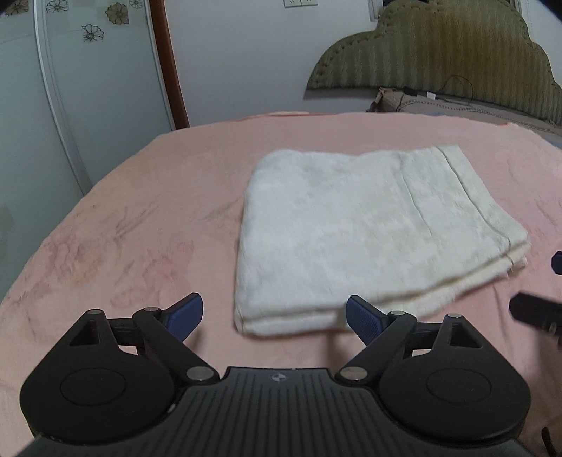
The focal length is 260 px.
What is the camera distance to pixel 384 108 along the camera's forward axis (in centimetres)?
106.7

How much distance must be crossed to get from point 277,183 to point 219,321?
5.77 inches

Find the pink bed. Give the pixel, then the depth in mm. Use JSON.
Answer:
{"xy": [141, 229], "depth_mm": 293}

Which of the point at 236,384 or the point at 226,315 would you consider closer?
the point at 236,384

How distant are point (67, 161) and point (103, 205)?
55.4 centimetres

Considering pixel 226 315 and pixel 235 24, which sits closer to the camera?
pixel 226 315

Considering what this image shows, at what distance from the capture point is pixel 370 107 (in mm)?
1152

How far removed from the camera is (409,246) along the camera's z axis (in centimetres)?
18.2

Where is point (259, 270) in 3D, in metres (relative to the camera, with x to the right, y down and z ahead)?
(-0.014, 0.023, 0.181)

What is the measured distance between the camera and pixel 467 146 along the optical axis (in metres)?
0.401

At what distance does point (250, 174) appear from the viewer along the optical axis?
0.375 m

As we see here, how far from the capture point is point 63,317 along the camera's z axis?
0.191 metres

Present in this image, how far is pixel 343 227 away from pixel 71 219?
0.439 meters

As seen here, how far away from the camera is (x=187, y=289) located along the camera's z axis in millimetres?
213

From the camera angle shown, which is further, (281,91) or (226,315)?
(281,91)

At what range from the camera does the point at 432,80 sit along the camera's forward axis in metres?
1.053

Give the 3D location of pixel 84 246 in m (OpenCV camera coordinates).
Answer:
(-0.262, 0.013, 0.281)

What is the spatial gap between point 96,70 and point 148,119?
17.69 inches
